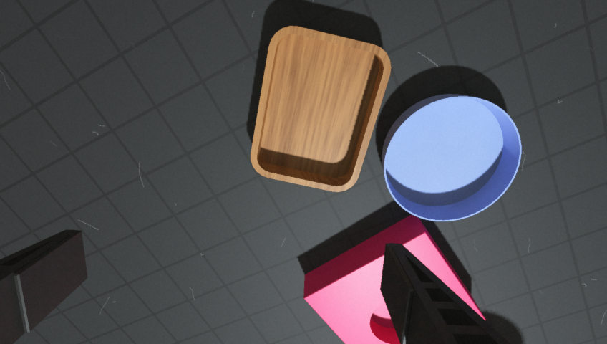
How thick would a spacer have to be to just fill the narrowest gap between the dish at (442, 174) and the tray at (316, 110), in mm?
13

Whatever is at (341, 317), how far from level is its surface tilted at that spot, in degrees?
0

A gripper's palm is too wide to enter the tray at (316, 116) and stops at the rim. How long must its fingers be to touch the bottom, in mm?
16

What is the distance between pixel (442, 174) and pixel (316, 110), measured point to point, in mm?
107

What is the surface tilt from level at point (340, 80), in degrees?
0

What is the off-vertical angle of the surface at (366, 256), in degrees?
0

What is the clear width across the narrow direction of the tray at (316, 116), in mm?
68

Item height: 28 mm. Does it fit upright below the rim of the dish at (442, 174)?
nope

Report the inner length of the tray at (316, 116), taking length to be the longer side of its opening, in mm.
93

